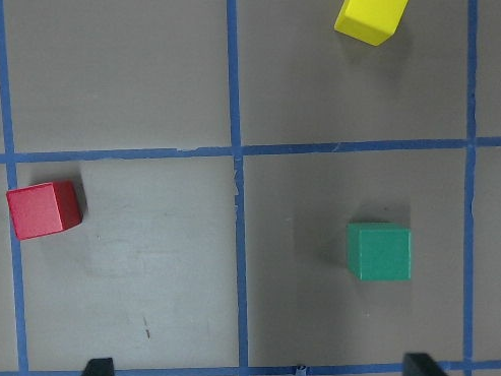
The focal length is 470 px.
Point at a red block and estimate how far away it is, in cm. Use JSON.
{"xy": [45, 209], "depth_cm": 45.0}
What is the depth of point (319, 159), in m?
0.491
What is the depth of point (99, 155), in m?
0.497
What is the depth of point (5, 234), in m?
0.506
